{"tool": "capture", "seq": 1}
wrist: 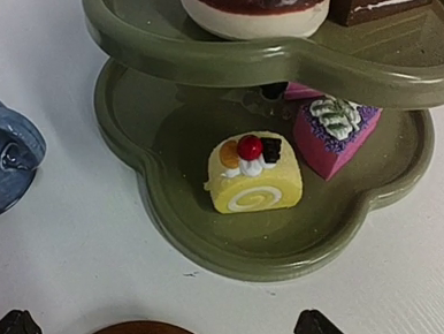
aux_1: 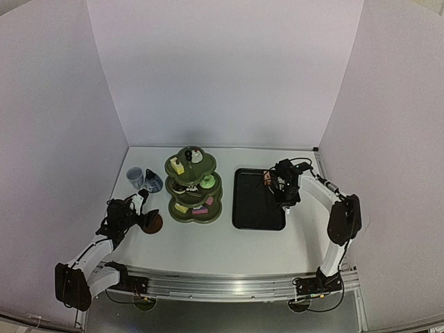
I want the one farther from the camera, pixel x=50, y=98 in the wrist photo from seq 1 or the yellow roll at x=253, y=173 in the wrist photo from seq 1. pixel x=50, y=98 in the wrist photo from seq 1
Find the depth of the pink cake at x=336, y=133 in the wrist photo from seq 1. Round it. 10 inches
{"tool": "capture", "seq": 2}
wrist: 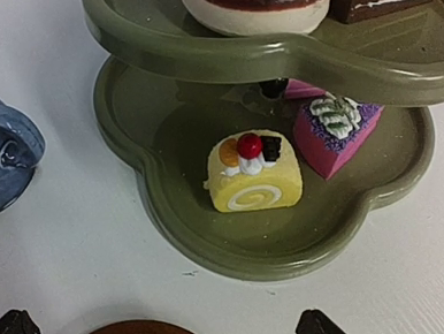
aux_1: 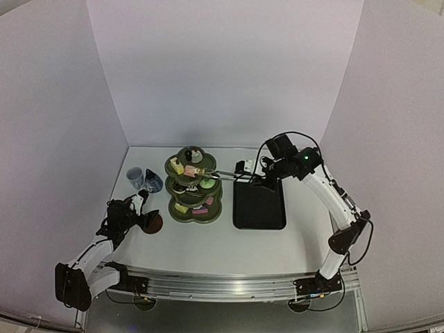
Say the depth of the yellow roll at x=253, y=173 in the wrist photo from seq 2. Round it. 9 inches
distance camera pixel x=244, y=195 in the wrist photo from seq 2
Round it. 10 inches
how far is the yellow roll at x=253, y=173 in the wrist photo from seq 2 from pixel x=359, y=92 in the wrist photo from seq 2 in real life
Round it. 4 inches
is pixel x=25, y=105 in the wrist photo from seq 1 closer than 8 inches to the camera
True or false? false
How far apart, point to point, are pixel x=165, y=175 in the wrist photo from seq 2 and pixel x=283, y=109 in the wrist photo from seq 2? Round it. 4 inches
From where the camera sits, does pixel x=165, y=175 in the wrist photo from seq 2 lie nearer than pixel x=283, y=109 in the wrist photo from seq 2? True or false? true
